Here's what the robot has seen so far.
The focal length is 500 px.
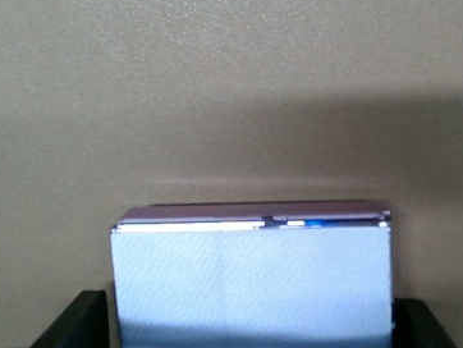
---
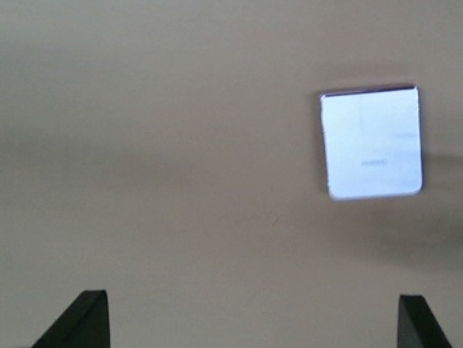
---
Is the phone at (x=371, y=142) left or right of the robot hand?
Right
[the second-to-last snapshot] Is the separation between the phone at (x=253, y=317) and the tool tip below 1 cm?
No
